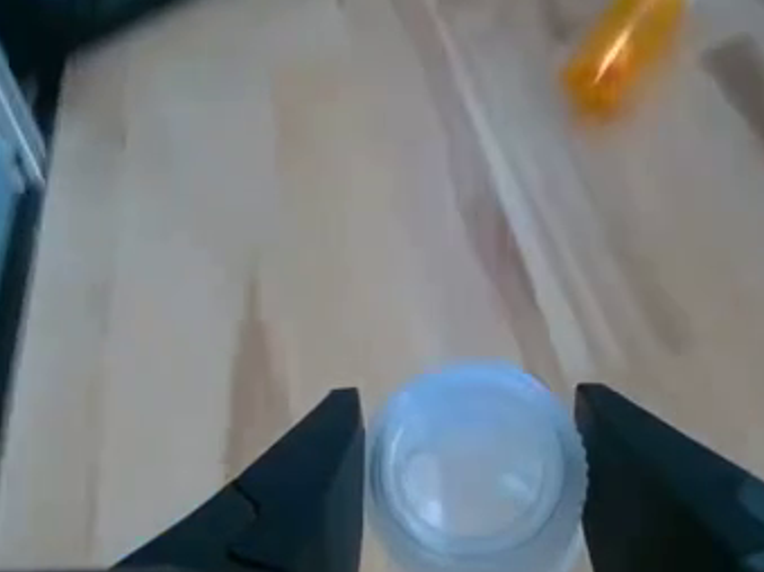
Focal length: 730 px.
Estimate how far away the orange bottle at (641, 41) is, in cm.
27.7
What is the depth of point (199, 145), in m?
0.358
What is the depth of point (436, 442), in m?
0.101
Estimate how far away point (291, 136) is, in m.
0.335
